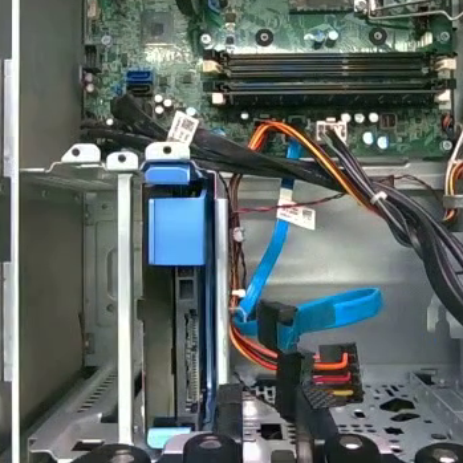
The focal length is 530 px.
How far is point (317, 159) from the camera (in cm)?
29.5
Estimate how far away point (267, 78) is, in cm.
34.0
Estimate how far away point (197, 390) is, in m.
0.211
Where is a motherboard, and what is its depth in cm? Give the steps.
Position in the image: (247, 1)
Edges: (85, 15), (452, 20)
Size in the image = sqrt((452 - 85)^2 + (20 - 15)^2) = 367 px
Real size: about 24.2 cm
Distance = focal length * real size / size in the image = 530 * 24.2 / 367 = 34.9 cm
